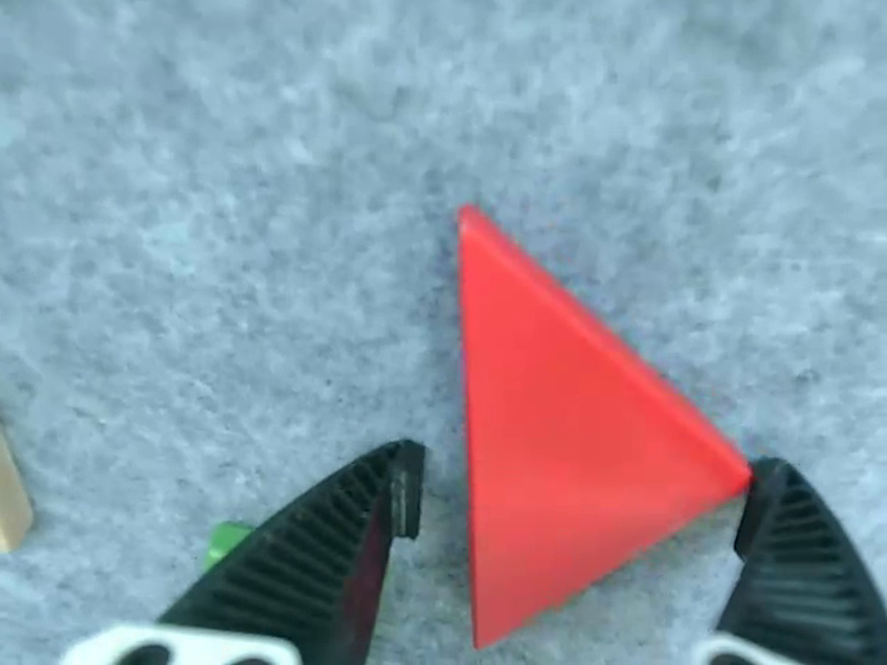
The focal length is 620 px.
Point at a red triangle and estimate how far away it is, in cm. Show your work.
Position in the image: (592, 460)
Edges: (467, 427), (703, 418)
Apparent span = √((703 - 467)² + (427 - 418)²) = 236 px
Actual span ≈ 3.8 cm
Distance = focal length · actual span / apparent span = 620 · 3.8 / 236 = 10.0 cm
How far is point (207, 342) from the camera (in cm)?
10.2
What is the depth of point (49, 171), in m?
0.09
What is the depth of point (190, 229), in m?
0.09
